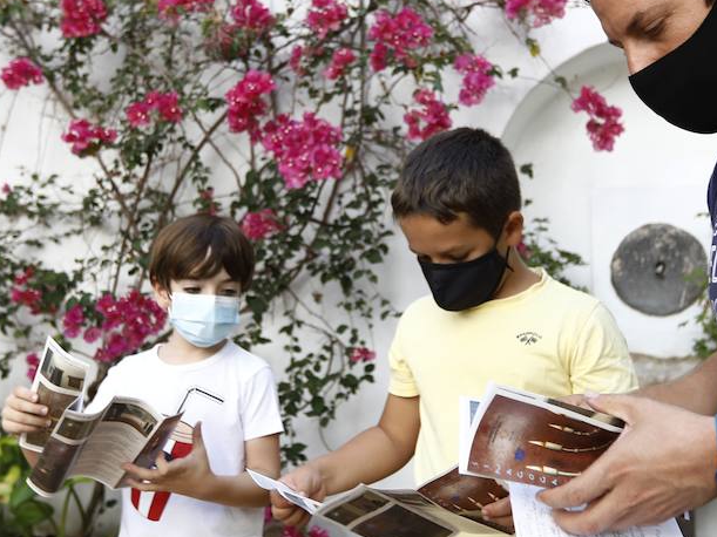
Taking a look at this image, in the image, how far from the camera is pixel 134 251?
148 inches

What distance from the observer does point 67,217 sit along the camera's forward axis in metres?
4.14

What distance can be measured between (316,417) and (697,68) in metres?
2.80

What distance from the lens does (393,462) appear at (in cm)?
200

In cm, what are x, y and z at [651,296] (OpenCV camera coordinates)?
(118, 11, 335)

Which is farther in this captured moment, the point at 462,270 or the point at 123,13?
the point at 123,13

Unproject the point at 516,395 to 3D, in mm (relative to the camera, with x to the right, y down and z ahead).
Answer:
(208, 164, 1104)

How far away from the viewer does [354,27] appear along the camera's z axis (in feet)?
11.0

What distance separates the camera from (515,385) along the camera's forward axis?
5.73 feet

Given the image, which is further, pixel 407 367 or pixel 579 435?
pixel 407 367

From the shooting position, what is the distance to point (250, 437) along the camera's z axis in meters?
2.18

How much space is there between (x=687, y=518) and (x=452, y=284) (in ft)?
5.08

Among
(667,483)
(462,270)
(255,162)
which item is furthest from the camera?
(255,162)

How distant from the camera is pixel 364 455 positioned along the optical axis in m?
1.96

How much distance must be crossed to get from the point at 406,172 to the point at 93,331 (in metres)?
2.17

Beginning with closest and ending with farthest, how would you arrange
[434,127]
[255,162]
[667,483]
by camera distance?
1. [667,483]
2. [434,127]
3. [255,162]

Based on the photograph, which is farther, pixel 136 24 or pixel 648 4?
pixel 136 24

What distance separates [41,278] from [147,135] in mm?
816

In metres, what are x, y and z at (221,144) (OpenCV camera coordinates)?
(-0.62, -0.57, 3.84)

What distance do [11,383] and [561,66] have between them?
3093 millimetres

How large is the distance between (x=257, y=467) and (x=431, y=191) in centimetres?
86

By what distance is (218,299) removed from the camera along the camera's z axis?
84.8 inches

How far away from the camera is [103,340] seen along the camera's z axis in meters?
3.53
